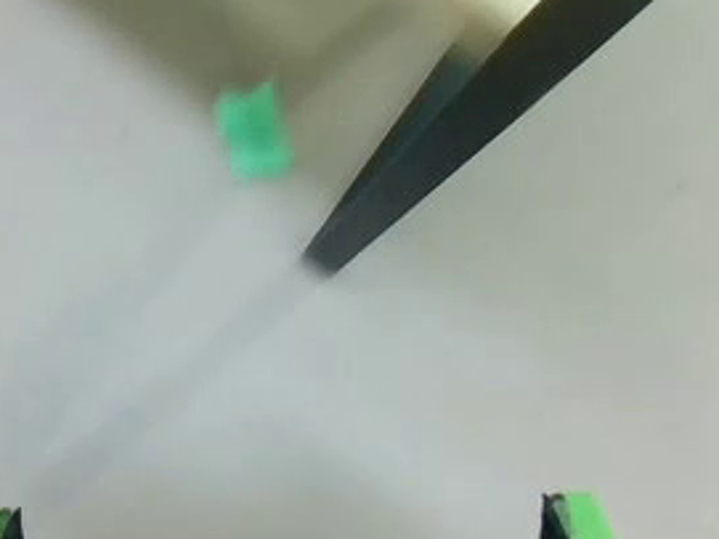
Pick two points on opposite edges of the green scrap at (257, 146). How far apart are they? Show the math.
True size ≈ 2.7 cm
Endpoints: (244, 94), (265, 177)
Size in pixels = sqrt((265 - 244)^2 + (177 - 94)^2) = 86 px
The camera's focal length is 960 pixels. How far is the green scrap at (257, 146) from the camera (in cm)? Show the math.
Distance from the camera = focal length * true size / size in pixels = 960 * 2.7 / 86 = 30.1 cm
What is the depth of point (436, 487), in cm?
29.0
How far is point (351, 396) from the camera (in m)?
0.292
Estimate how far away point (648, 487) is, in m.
0.298
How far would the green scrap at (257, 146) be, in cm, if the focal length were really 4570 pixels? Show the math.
Distance from the camera = focal length * true size / size in pixels = 4570 * 2.7 / 86 = 143.5 cm
